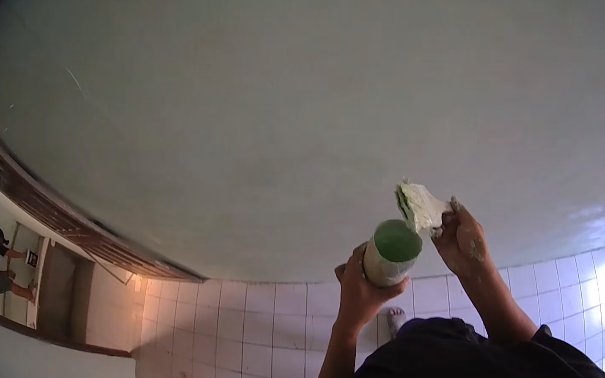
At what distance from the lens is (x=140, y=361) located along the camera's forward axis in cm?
152.9

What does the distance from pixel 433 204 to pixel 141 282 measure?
8.224 ft

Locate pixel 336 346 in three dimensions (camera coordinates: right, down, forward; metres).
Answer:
(0.052, 0.271, 0.388)

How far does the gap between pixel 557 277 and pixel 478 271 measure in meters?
1.56

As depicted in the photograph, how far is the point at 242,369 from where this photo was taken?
4.450 feet

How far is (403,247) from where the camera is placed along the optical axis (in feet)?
1.49

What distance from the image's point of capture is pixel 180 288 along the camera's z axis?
1838mm

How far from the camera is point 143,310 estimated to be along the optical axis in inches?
70.38

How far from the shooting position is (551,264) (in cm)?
102.8

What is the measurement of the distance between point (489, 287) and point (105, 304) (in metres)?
3.03

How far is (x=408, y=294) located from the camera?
1308mm

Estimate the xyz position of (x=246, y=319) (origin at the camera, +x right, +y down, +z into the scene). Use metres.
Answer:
(-0.389, 0.838, 1.533)

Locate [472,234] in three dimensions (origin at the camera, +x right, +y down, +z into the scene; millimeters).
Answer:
(246, 64, 317)

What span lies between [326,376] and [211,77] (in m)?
0.64

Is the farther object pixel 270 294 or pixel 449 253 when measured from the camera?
pixel 270 294

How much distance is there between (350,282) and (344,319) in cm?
6.6

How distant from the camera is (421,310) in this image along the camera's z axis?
1279 mm

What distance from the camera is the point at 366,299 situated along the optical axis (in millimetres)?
398

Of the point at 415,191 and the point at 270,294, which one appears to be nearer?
the point at 415,191

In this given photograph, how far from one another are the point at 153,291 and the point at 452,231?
2317 millimetres
